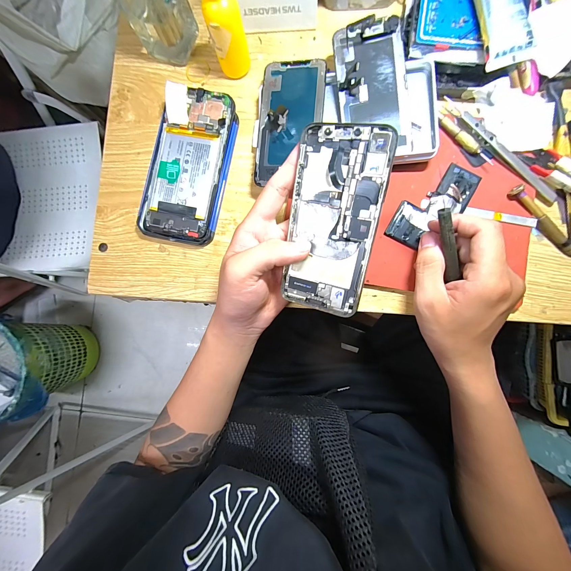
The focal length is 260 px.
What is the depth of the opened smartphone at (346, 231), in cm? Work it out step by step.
Edges: (354, 124), (311, 308)
Real span across the view ≈ 15.0 cm
Span in pixels = √((354 − 311)² + (308 − 124)²) = 189 px
Distance from the camera = focal length × real span / span in pixels = 260 × 15.0 / 189 = 20.6 cm
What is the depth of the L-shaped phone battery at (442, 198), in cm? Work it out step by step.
Edges: (393, 239), (475, 174)
Real span across the view ≈ 10.8 cm
Span in pixels = √((475 − 393)² + (239 − 174)²) = 105 px
Distance from the camera = focal length × real span / span in pixels = 260 × 10.8 / 105 = 26.7 cm
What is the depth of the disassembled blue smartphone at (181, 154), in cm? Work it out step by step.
Edges: (203, 88), (171, 241)
Real span across the view ≈ 17.4 cm
Span in pixels = √((203 − 171)² + (241 − 88)²) = 156 px
Distance from the camera = focal length × real span / span in pixels = 260 × 17.4 / 156 = 29.0 cm
